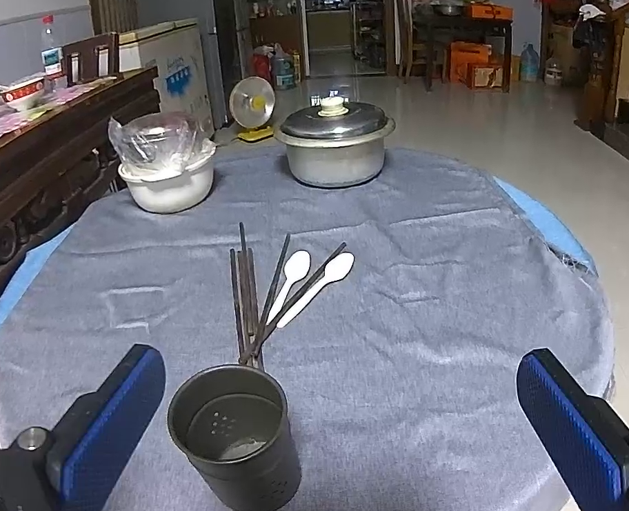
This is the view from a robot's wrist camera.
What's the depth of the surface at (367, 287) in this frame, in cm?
Roughly 51 cm.
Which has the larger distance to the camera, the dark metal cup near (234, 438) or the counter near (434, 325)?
The counter.
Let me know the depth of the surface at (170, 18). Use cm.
Roughly 266 cm.
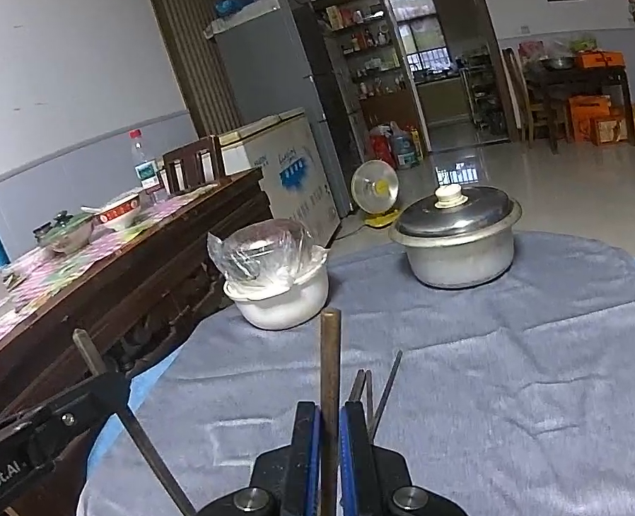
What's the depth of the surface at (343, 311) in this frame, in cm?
Roughly 71 cm.
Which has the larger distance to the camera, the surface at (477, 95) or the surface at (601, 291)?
The surface at (477, 95).
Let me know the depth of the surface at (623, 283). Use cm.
Roughly 52 cm.
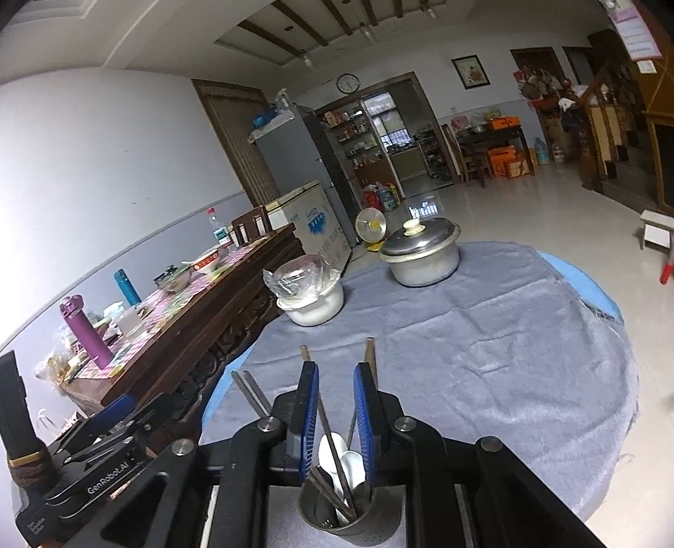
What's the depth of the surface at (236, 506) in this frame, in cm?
Roughly 5 cm.
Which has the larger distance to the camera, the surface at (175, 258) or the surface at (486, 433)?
The surface at (175, 258).
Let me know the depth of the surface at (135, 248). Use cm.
Roughly 144 cm.
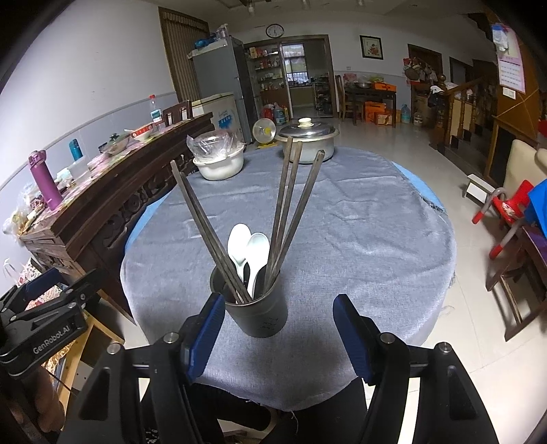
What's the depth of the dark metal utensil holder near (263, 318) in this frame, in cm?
Roughly 23 cm.
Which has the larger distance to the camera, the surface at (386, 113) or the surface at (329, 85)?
The surface at (329, 85).
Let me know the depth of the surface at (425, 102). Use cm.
Roughly 295 cm.
